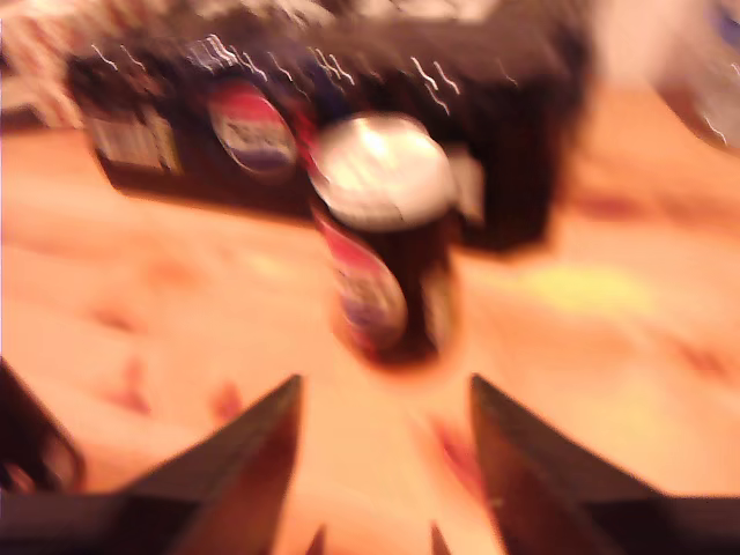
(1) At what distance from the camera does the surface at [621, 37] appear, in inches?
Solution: ~19.7 in
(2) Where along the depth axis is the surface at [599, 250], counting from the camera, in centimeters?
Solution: ~35.0 cm
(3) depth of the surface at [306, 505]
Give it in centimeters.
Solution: ~24.0 cm
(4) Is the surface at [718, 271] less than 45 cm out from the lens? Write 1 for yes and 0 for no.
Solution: 1
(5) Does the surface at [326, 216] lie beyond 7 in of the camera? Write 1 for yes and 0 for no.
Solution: 1
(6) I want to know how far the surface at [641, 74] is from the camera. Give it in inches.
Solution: ~20.3 in
